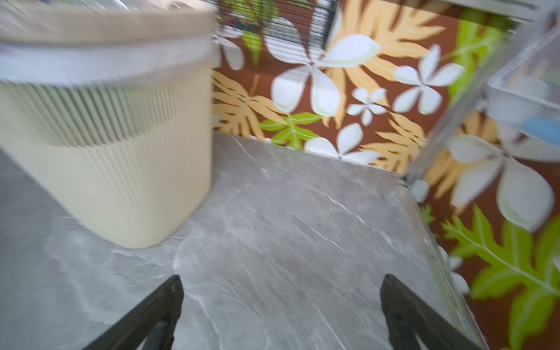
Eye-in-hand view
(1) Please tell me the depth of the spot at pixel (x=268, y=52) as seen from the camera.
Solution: ~0.480 meters
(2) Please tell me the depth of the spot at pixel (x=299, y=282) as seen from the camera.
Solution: ~0.324 meters
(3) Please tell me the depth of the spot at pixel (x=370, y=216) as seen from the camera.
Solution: ~0.454 meters
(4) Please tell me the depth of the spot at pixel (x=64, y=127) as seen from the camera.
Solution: ~0.169 meters
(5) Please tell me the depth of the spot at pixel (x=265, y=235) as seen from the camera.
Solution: ~0.375 meters
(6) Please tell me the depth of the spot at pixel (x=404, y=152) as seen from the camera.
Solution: ~0.588 meters
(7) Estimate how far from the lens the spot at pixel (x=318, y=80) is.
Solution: ~0.501 meters
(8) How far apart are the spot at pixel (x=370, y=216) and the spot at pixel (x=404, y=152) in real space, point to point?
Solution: ~0.260 meters
